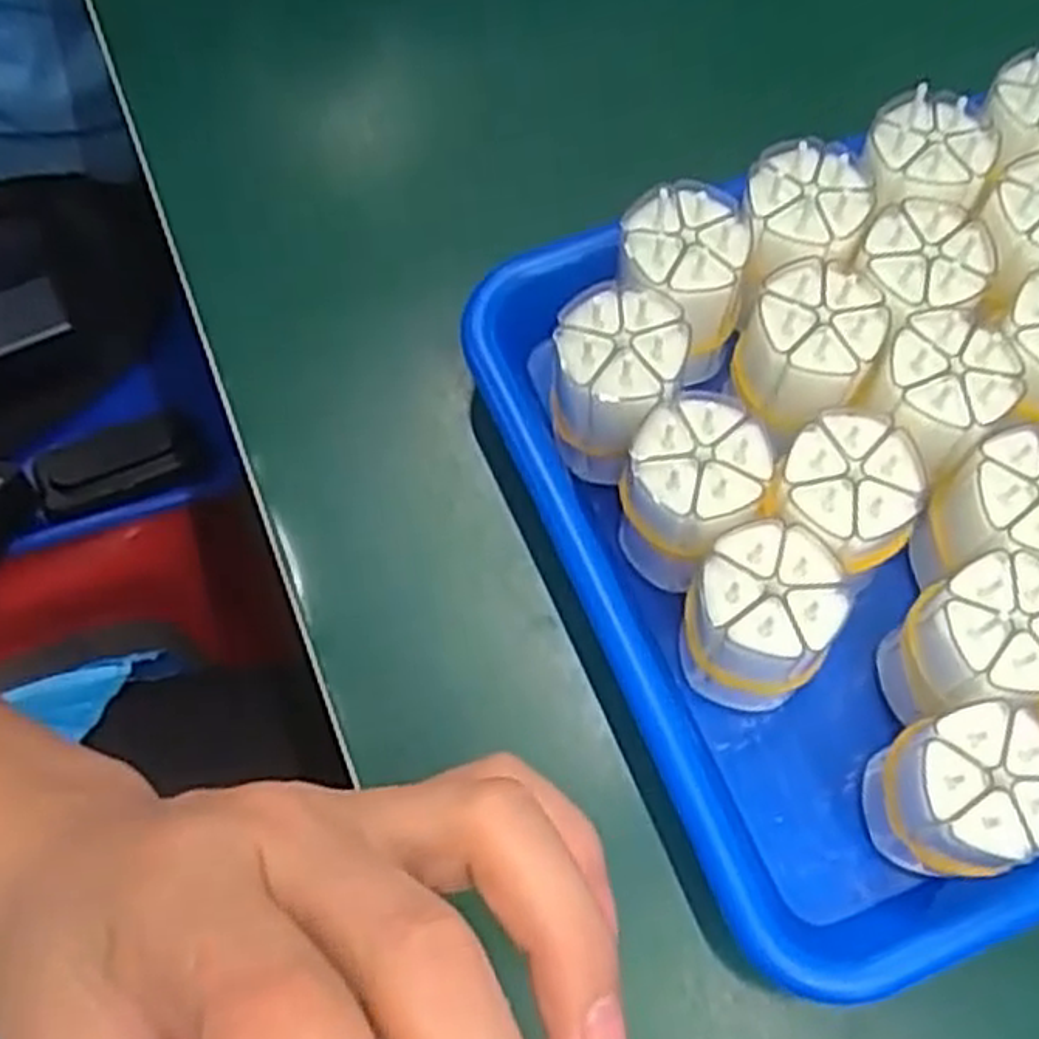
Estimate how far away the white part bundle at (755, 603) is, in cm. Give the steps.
Endpoints: (764, 518), (764, 712)
Actual size: about 5.5 cm
Apparent size = 712 - 518 = 194 px
Focal length: about 1070 px
Depth = focal length * actual size / apparent size = 1070 * 5.5 / 194 = 30.3 cm
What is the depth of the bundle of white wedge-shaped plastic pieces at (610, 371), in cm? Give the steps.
Endpoints: (610, 281), (611, 485)
Actual size: about 6.2 cm
Apparent size = sqrt((611 - 610)^2 + (485 - 281)^2) = 204 px
Depth = focal length * actual size / apparent size = 1070 * 6.2 / 204 = 32.5 cm
